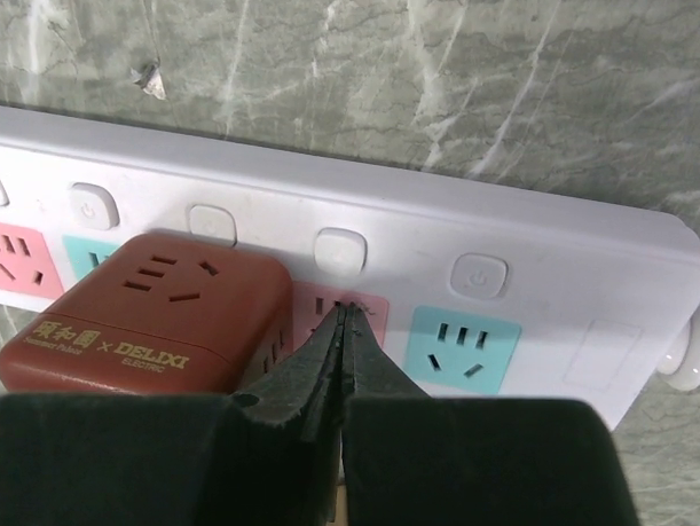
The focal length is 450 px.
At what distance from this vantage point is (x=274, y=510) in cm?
5.3

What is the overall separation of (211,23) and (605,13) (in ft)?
0.367

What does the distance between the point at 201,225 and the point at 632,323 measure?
13.4cm

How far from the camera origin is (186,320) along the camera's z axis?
116 mm

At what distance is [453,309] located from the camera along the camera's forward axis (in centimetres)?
14.0

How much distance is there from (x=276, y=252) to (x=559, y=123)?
0.094m

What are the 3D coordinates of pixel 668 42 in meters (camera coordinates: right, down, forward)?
(0.083, -0.057, 0.114)

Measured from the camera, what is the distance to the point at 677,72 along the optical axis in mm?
117

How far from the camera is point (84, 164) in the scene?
141 mm

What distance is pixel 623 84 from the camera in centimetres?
12.1

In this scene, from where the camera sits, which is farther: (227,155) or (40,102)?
(40,102)

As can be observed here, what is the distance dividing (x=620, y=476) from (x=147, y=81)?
0.169 meters

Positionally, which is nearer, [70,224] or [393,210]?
[393,210]

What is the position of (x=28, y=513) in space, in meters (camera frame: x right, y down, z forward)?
(-0.021, 0.016, 0.030)

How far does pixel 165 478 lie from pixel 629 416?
8.37 inches

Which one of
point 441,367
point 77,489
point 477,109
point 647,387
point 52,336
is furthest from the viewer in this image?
point 647,387

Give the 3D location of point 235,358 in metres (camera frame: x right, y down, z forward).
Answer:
(-0.028, 0.024, 0.113)

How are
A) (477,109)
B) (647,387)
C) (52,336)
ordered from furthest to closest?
1. (647,387)
2. (477,109)
3. (52,336)

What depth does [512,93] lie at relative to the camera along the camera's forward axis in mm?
129

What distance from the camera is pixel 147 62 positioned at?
150 millimetres

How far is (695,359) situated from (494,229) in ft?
0.270

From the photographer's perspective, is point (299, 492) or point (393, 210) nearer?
point (299, 492)

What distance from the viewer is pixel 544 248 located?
122 millimetres
